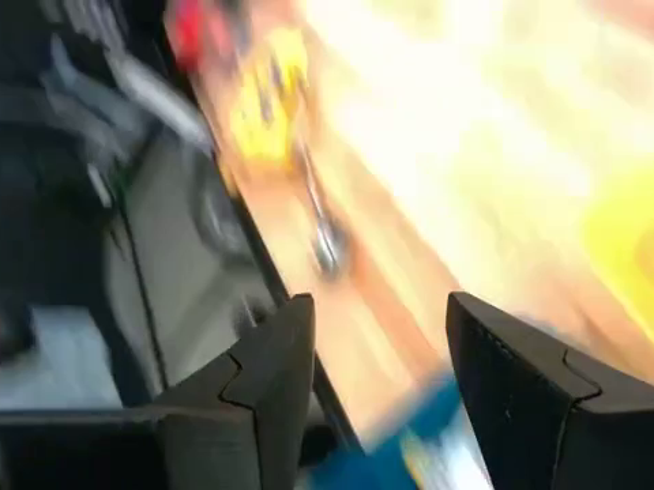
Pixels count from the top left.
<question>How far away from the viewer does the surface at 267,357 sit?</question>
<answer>It's about 73 mm away.</answer>
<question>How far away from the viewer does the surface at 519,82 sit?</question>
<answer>It's about 288 mm away.</answer>
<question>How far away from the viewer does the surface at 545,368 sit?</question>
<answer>It's about 66 mm away.</answer>
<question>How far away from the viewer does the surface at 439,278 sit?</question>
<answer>It's about 308 mm away.</answer>
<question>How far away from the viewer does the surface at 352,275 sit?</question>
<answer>It's about 367 mm away.</answer>
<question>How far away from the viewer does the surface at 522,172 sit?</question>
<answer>It's about 277 mm away.</answer>
